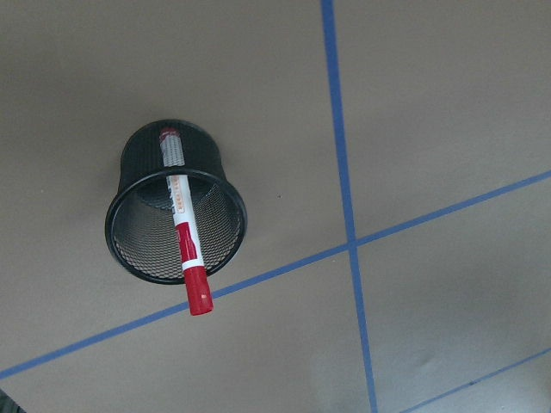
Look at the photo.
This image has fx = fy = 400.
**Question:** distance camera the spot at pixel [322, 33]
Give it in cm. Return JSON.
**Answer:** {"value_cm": 32.3}

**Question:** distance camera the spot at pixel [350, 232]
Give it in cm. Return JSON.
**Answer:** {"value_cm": 44.3}

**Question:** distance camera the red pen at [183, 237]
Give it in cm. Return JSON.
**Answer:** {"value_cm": 25.2}

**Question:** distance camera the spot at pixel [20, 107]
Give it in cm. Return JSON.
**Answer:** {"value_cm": 29.4}

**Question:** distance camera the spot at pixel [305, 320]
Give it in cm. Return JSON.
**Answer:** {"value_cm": 49.8}

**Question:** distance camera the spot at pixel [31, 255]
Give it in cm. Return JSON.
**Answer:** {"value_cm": 35.7}

